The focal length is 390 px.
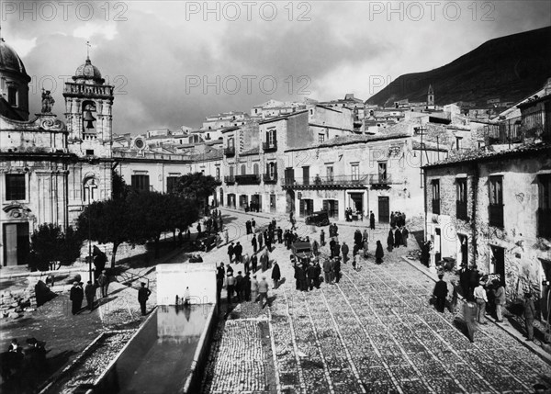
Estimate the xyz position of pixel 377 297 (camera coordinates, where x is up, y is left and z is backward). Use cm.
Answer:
(-372, -381, -1460)

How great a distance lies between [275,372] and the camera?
9.55 m

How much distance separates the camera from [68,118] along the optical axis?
32.3 metres

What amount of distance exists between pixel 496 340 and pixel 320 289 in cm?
654

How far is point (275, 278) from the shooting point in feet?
53.2

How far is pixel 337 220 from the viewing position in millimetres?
33438

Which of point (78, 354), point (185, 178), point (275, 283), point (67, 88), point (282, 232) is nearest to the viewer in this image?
point (78, 354)

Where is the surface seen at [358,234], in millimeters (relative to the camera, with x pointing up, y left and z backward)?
(-1980, -4371, -20656)

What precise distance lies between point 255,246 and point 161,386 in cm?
1271

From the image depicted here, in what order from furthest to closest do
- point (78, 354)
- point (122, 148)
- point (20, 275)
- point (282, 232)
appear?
point (122, 148) → point (282, 232) → point (20, 275) → point (78, 354)

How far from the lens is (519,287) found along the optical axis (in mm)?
13547

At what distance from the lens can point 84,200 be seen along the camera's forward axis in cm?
3172

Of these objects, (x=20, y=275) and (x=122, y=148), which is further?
(x=122, y=148)

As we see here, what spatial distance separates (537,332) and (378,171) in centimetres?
2217

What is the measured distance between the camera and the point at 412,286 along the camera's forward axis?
15789mm

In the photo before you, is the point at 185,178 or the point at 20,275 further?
the point at 185,178

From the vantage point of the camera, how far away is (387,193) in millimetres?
31469

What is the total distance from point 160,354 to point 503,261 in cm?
1254

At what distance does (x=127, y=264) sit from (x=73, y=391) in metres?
15.4

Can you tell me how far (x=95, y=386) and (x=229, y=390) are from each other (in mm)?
2845

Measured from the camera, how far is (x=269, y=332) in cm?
1201

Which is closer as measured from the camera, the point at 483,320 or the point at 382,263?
the point at 483,320

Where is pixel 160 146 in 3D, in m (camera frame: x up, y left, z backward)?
(7.65, 17.46, -59.50)
